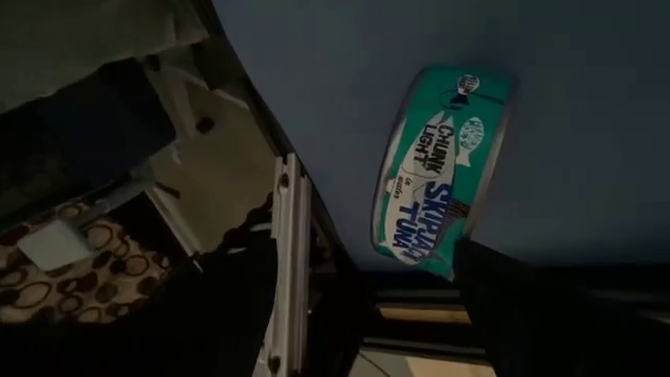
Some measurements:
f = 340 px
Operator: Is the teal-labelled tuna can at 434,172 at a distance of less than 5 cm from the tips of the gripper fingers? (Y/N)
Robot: Y
